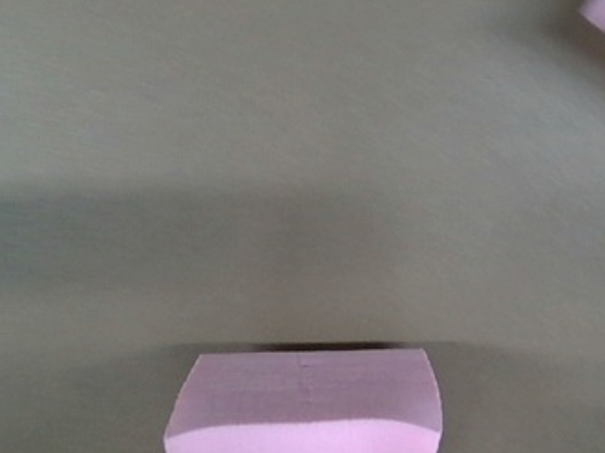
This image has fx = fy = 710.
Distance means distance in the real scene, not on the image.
Euclidean the spot at (375, 194)–the spot at (348, 59) = 4.0 centimeters.
the spot at (392, 305) camera distance = 21.1 centimeters.
the spot at (348, 59) distance from lens = 20.7 centimeters.
the spot at (63, 273) z distance from camera = 21.9 centimeters.
